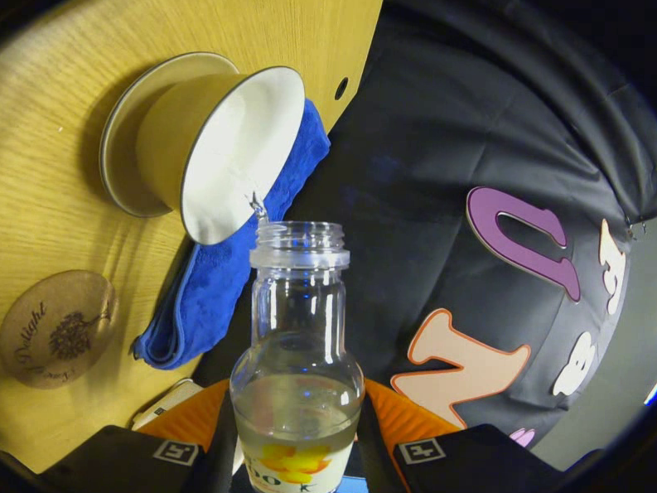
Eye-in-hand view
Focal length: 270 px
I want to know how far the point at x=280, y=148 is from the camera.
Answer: I'd say 18.1 centimeters.
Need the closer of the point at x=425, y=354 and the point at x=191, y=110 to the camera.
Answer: The closer one is the point at x=191, y=110.
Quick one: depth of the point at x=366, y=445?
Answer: 7.3 centimeters.
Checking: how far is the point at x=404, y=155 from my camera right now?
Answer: The point at x=404, y=155 sits about 51.6 centimeters away.
